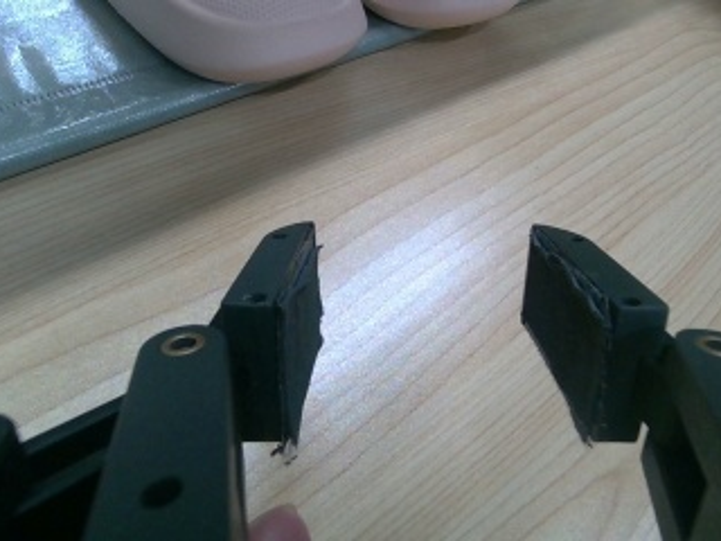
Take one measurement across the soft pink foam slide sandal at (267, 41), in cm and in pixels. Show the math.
True size: about 8.0 cm
Edge pixels: (149, 41), (357, 41)
Size in the image = 357 - 149 = 208 px
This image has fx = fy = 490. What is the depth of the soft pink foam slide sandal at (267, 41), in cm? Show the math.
Depth = focal length * true size / size in the image = 490 * 8.0 / 208 = 18.8 cm
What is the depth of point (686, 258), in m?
0.219
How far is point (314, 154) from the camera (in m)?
0.199
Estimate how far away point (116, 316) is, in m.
0.149
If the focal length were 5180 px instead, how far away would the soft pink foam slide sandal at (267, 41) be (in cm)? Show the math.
Depth = focal length * true size / size in the image = 5180 * 8.0 / 208 = 199.2 cm
